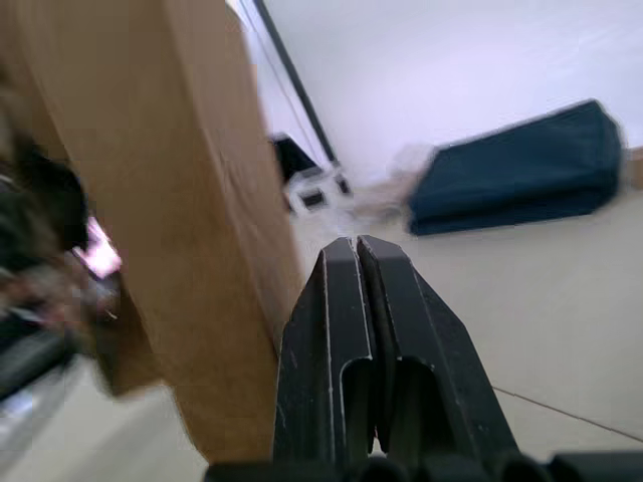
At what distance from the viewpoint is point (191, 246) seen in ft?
0.260

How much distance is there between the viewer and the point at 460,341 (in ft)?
0.207

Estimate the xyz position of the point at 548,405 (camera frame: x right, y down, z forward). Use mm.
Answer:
(139, 103, 241)

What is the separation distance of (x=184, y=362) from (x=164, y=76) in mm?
59

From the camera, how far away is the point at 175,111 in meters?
0.074

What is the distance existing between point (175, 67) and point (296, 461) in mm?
70

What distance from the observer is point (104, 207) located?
80 millimetres

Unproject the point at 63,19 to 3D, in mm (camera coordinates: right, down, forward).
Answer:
(-49, -41, 72)

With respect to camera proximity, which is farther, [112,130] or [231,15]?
[231,15]

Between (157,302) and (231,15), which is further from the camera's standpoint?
(231,15)

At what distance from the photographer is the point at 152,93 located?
2.91 inches

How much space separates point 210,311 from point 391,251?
3.9 centimetres

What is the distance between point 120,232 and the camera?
8.1 centimetres

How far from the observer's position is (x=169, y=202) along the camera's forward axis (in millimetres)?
78

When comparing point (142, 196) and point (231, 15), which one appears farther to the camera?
point (231, 15)

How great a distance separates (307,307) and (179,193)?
0.034 meters

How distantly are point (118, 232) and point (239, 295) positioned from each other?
0.094ft

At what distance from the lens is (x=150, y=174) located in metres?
0.077

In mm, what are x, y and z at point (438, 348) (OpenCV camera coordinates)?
(18, 17, 60)

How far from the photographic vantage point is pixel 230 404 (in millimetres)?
88

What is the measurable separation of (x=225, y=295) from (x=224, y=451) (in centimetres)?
4.1
